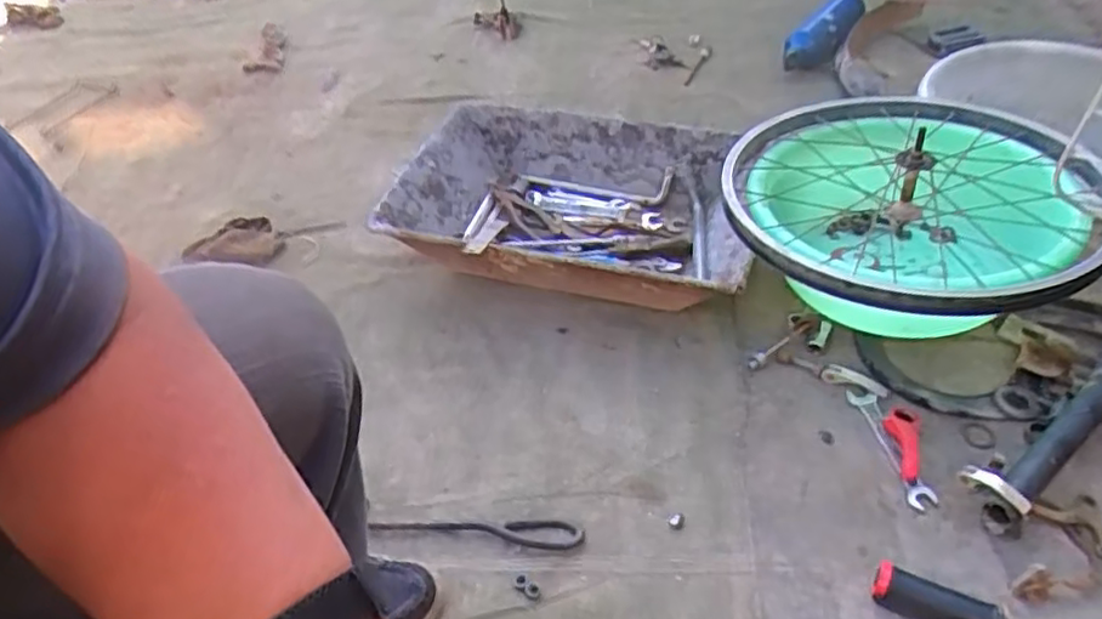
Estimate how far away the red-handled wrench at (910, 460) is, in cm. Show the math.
Edges: (892, 408), (924, 512)
Real size across the view ≈ 11.1 cm
Size in pixels = sqrt((924 - 892)^2 + (512 - 408)^2) = 109 px
Focal length ≈ 760 px
Distance from the camera = focal length * real size / size in pixels = 760 * 11.1 / 109 = 77.4 cm
